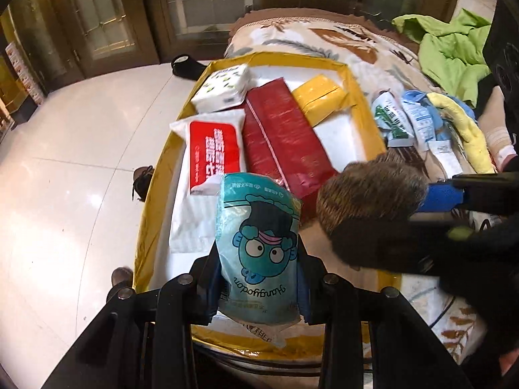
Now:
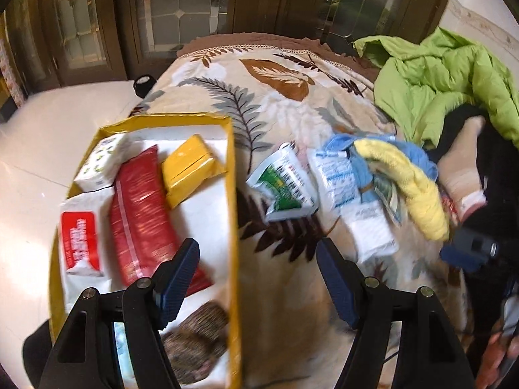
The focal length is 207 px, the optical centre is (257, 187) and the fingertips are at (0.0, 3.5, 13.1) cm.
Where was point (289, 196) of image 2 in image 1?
[398, 129]
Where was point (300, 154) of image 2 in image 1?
[395, 99]
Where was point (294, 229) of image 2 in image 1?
[404, 155]
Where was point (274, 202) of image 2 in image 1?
[391, 132]
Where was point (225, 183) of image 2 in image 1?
[351, 115]
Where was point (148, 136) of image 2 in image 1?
[263, 75]
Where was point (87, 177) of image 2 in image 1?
[213, 94]
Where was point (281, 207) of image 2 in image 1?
[397, 136]
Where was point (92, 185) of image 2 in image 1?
[216, 105]
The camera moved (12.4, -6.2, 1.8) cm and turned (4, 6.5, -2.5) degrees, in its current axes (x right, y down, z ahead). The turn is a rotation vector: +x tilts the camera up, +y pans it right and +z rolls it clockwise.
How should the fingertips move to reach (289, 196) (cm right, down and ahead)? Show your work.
Match in image 1: (398, 129)
Lens distortion: too large to triangulate
Depth by eye ≈ 21.8 cm
Right of the camera = (x − centre x) × depth / focal length = (289 − 257) × 21.8 / 207 = 3.4 cm
Down from the camera = (y − centre y) × depth / focal length = (196 − 187) × 21.8 / 207 = 0.9 cm
From the fingertips = (right, down, depth) − fingertips = (3.4, 0.9, 21.8) − (0.0, 3.5, 13.1) = (3.4, -2.6, 8.7) cm
Would closing now pinch that exact spot? no
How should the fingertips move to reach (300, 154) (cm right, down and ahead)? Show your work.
Match in image 1: (395, 99)
Lens distortion: too large to triangulate
Depth by eye ≈ 23.6 cm
Right of the camera ≈ 5.1 cm
Down from the camera ≈ -3.9 cm
From the fingertips = (right, down, depth) − fingertips = (5.1, -3.9, 23.6) − (0.0, 3.5, 13.1) = (5.1, -7.4, 10.5) cm
Would closing now pinch that exact spot? no
